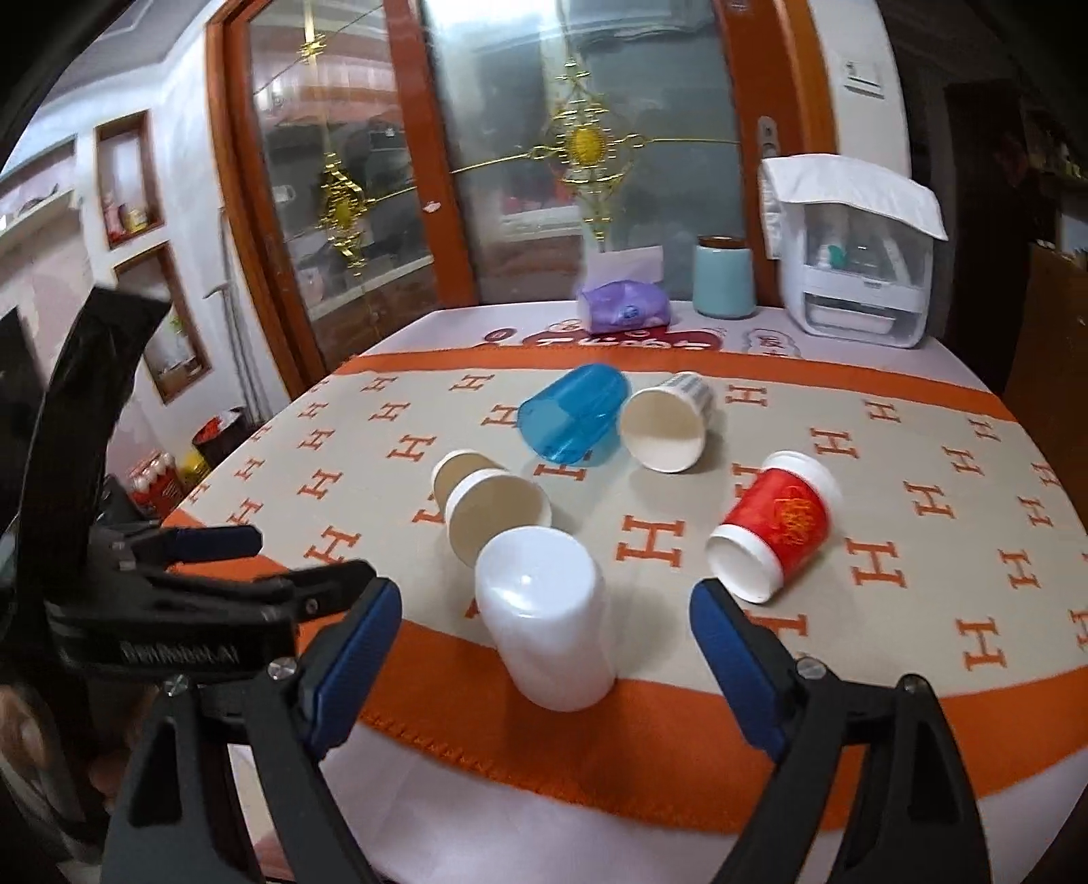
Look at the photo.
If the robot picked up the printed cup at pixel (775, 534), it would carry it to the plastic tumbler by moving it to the left in the frame.
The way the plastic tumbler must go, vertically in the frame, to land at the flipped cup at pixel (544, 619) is down.
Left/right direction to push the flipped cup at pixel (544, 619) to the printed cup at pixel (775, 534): right.
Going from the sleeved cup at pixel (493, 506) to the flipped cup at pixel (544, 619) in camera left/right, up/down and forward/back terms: 33 mm to the right, 31 mm down and 115 mm back.
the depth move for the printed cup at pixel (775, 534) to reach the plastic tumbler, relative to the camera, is farther
